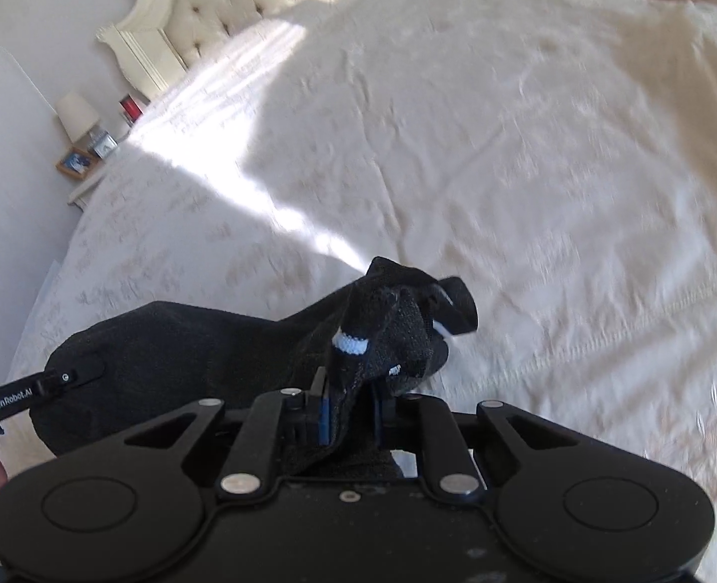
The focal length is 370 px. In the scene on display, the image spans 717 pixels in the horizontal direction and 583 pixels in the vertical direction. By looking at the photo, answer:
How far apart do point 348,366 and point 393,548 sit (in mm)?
75

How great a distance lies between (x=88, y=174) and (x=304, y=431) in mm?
1928

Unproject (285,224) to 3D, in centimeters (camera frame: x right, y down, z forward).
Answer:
(-9.1, -8.3, 45.0)

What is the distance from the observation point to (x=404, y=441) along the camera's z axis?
0.094 metres

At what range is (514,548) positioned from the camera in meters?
0.040

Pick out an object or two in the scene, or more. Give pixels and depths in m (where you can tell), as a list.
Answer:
- pants (192, 353)
- bed (492, 157): 0.399 m

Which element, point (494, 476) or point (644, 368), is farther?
point (644, 368)

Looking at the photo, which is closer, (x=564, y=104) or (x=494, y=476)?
(x=494, y=476)

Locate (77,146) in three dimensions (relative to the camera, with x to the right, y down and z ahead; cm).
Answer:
(-141.2, -72.2, 135.5)

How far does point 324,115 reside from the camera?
0.597 metres

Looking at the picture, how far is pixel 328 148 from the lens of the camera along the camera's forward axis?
20.59 inches

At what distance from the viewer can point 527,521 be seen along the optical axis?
0.045m

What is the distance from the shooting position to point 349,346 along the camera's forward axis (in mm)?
117

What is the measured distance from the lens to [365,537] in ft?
0.150

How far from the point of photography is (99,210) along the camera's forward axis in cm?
79.8

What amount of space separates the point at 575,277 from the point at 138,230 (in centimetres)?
70.1

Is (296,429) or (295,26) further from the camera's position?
(295,26)

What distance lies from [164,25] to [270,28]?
0.588 metres
